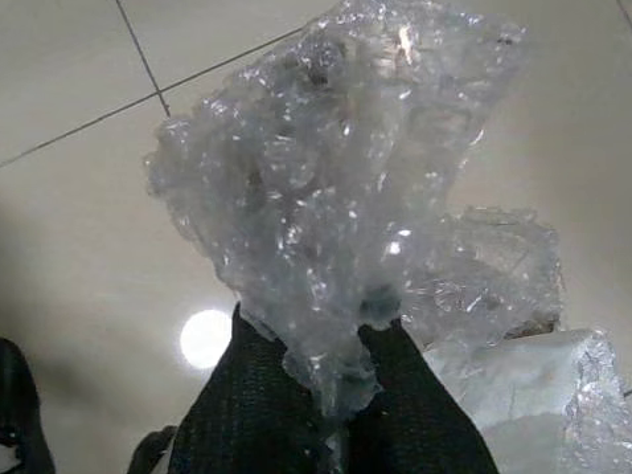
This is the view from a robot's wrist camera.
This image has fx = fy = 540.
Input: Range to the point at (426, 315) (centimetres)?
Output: 10.7
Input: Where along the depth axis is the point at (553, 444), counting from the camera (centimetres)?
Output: 11.0
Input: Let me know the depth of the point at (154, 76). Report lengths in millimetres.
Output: 667
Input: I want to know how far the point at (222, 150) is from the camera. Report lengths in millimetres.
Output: 80
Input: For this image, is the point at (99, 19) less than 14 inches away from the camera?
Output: no
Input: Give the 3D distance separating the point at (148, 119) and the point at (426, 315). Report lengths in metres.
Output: 0.617
